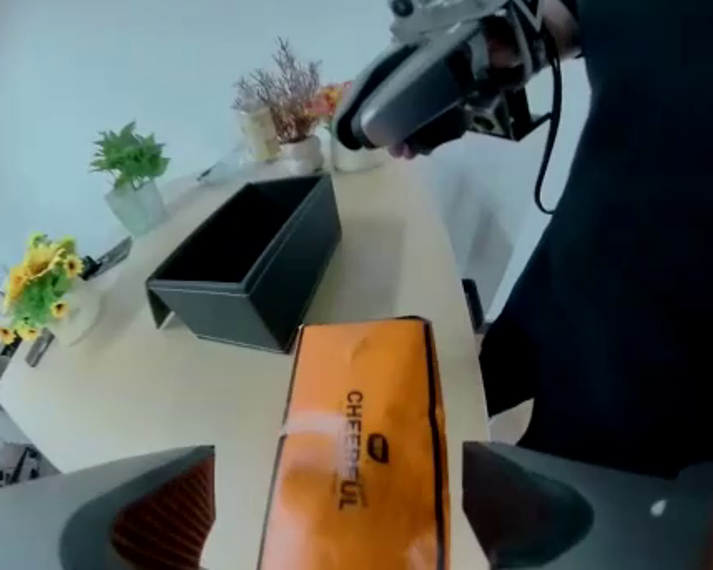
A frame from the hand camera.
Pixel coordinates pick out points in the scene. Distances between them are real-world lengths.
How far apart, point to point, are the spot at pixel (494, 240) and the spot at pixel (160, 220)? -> 1.135 m
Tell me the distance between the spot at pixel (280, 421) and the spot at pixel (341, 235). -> 0.261 m
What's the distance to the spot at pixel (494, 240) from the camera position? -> 0.944 m
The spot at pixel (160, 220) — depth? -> 0.588 m
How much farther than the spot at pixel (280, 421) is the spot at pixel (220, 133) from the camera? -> 0.637 m
